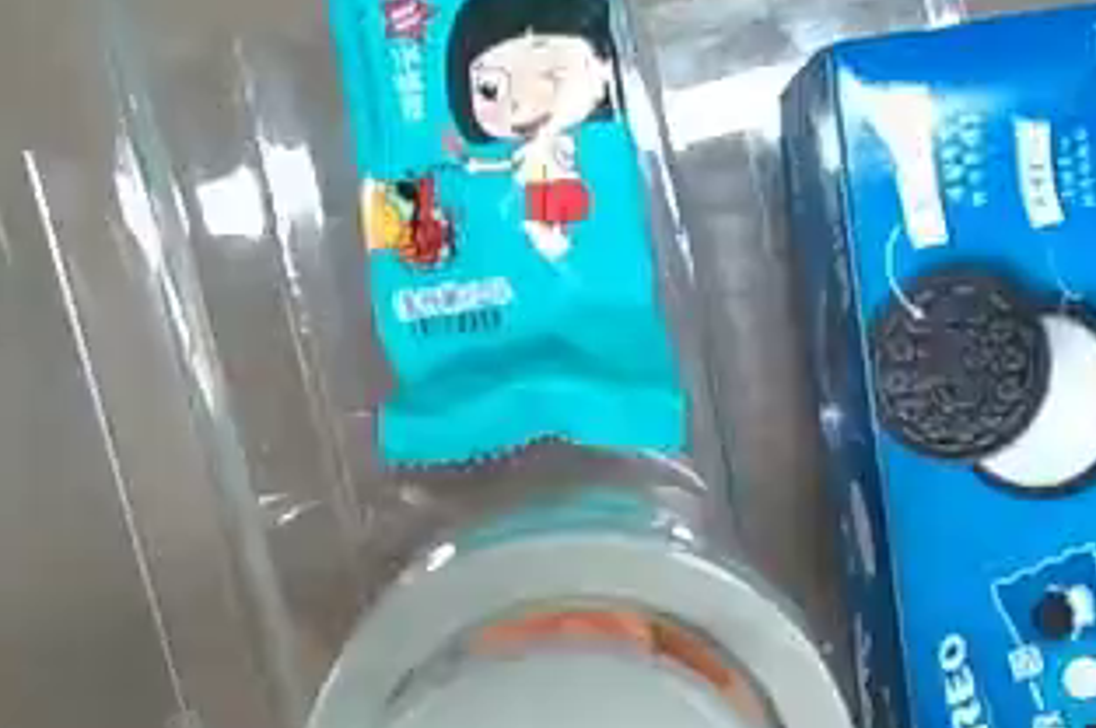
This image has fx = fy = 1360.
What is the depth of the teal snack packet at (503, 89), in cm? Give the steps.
Actual size ≈ 4.5 cm
Edges: (347, 107), (622, 77)
Apparent size = √((622 - 347)² + (107 - 77)²) = 277 px
Depth = focal length · actual size / apparent size = 1360 · 4.5 / 277 = 22.1 cm
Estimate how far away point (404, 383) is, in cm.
23.2
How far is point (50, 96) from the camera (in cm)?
33.6
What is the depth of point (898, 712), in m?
0.29
